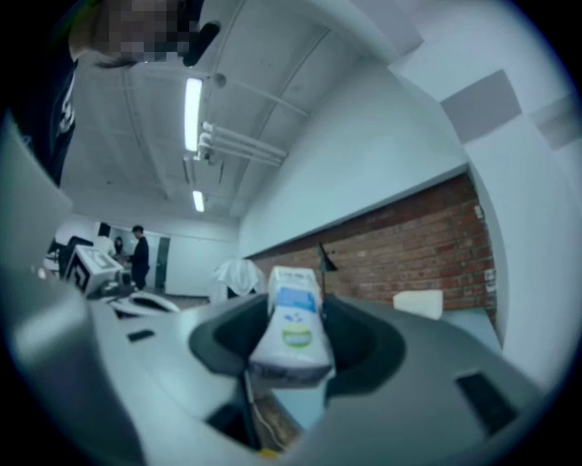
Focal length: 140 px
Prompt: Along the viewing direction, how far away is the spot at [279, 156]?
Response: 204.8 centimetres

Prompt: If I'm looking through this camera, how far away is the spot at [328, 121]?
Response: 120.2 centimetres

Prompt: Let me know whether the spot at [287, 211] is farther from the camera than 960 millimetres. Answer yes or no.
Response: yes

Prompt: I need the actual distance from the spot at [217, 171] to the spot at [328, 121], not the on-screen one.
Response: 203.2 centimetres

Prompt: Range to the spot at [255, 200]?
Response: 323.1 centimetres

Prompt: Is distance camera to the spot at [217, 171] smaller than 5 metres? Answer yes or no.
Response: yes

